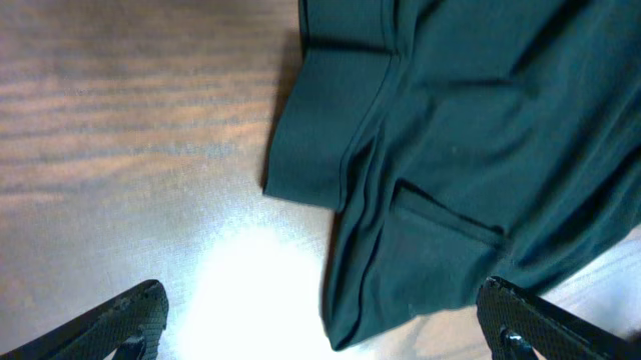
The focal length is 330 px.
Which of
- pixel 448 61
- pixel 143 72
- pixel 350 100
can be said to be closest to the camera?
pixel 143 72

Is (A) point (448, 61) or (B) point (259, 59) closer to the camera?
(B) point (259, 59)

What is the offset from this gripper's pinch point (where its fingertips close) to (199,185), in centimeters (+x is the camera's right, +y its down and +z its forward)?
(-8.4, -3.0, 12.8)

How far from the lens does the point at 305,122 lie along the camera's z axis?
0.804ft

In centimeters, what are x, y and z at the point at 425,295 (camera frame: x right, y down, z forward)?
(9.5, 10.7, 30.2)

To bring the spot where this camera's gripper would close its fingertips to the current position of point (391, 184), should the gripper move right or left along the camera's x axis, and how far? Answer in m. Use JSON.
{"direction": "right", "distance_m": 0.058}

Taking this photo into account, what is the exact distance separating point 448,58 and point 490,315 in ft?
0.838

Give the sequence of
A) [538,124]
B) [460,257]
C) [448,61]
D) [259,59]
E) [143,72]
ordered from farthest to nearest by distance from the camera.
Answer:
1. [538,124]
2. [460,257]
3. [448,61]
4. [259,59]
5. [143,72]

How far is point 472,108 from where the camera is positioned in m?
0.302

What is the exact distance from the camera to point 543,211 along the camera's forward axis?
0.353 m

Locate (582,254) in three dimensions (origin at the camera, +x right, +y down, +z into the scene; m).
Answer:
(0.309, 0.089, 0.384)

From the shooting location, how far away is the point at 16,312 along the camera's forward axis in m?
0.192

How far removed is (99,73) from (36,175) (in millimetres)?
71

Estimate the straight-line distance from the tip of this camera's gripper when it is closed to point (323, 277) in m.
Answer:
0.175

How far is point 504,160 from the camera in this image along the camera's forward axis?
0.325 m

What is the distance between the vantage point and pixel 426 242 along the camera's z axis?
0.298 metres

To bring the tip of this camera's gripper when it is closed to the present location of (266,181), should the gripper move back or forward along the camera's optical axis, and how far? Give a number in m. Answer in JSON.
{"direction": "forward", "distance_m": 0.144}

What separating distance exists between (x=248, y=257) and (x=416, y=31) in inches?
9.03

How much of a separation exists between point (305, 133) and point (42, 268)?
0.615ft

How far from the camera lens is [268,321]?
0.251 metres

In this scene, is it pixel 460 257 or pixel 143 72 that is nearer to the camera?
pixel 143 72

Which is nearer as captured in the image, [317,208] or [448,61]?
[317,208]

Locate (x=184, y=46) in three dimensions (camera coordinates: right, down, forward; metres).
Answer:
(-0.091, -0.088, 0.212)

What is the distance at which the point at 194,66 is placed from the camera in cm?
21.5

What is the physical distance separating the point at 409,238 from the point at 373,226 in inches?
1.68

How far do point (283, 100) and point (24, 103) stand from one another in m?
0.153

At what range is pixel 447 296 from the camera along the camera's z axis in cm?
31.2
